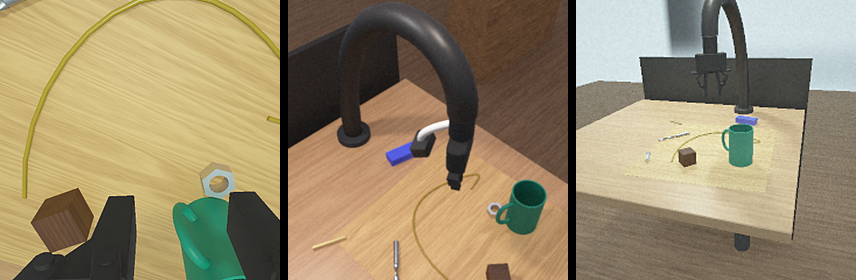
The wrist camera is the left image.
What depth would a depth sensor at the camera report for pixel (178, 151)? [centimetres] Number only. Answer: 27.7
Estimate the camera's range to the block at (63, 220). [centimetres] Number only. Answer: 26.1
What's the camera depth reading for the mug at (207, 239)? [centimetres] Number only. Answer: 23.8
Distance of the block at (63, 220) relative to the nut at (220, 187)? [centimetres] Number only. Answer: 16.5
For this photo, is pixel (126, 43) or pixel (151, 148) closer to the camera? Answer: pixel (126, 43)
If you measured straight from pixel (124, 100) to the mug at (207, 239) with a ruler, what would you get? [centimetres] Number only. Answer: 15.2
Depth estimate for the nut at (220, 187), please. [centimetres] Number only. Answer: 28.2
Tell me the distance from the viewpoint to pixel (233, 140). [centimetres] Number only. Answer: 27.1
